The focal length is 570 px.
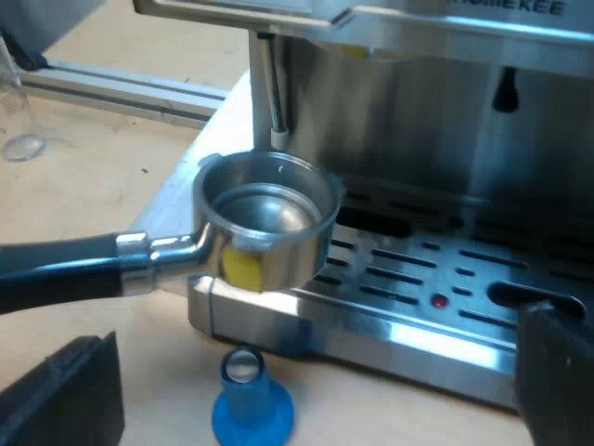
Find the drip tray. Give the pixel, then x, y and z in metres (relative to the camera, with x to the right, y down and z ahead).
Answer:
(418, 307), at (0.068, 0.044, 0.343)

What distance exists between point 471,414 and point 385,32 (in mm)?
243

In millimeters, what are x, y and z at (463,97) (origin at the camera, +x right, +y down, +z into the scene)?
(98, -85, 355)

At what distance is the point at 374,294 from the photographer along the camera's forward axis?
352mm

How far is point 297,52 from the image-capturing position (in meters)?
0.370

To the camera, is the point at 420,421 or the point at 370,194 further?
the point at 370,194

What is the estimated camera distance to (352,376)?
37.2 cm

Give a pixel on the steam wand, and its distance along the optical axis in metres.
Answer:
[270, 84], 0.378 metres

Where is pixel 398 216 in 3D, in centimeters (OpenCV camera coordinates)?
(6.5, -1.2, 39.3)

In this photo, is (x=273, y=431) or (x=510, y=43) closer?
(x=510, y=43)

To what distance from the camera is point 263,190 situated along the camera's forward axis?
28.8 cm

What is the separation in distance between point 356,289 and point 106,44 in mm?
473

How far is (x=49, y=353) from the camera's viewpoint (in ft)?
1.286

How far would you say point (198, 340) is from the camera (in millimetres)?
395

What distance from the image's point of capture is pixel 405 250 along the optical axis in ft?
1.217

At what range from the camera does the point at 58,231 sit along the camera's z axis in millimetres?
467

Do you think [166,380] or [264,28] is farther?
[166,380]

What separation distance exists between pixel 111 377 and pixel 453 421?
0.294 m

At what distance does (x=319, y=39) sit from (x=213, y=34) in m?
0.475
